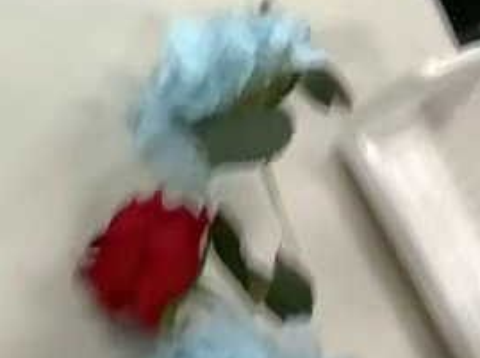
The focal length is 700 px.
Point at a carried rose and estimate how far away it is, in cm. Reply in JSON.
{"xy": [147, 257], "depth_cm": 39.7}
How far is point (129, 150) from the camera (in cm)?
50.6
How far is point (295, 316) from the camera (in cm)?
44.8
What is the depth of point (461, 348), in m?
0.677
